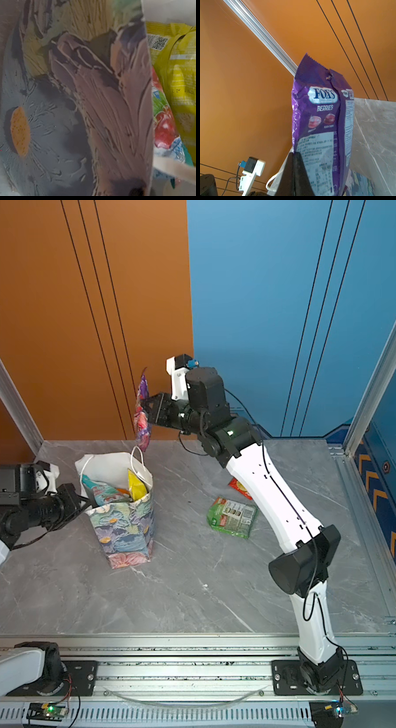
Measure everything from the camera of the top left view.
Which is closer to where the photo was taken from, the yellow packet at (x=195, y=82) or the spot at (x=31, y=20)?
spot at (x=31, y=20)

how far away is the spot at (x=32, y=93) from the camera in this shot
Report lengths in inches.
6.0

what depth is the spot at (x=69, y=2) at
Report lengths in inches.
3.8

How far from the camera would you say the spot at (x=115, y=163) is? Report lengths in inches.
3.7

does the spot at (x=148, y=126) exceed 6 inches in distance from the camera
no

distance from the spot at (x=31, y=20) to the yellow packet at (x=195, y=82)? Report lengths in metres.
0.132

